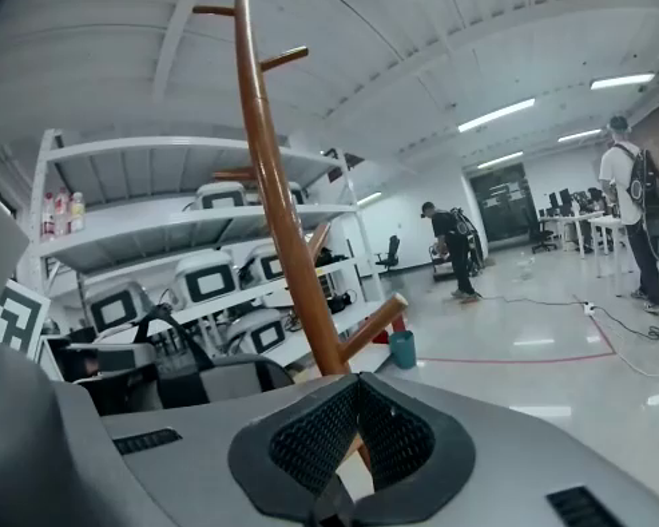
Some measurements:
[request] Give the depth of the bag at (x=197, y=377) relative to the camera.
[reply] 0.22m
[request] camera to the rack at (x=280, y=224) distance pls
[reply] 0.19m
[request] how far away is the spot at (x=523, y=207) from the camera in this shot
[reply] 3.42m
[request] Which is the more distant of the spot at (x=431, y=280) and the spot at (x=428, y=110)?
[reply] the spot at (x=431, y=280)
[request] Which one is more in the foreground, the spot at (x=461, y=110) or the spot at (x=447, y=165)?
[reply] the spot at (x=461, y=110)
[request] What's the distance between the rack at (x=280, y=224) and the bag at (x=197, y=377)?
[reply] 0.22m
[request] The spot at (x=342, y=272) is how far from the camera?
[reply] 2.02m
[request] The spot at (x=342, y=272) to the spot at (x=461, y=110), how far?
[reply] 3.15m
